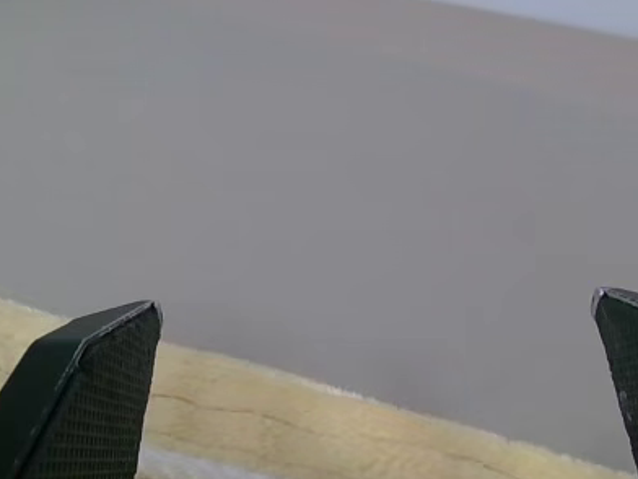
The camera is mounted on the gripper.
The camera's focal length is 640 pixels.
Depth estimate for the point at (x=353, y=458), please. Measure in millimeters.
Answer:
170mm
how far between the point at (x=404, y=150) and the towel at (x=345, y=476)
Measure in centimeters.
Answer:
21.1cm
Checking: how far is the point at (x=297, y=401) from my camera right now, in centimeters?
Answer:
18.7cm
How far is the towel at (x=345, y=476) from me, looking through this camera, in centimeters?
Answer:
16.5cm
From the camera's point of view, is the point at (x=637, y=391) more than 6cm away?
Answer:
yep
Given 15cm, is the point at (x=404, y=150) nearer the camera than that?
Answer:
nope
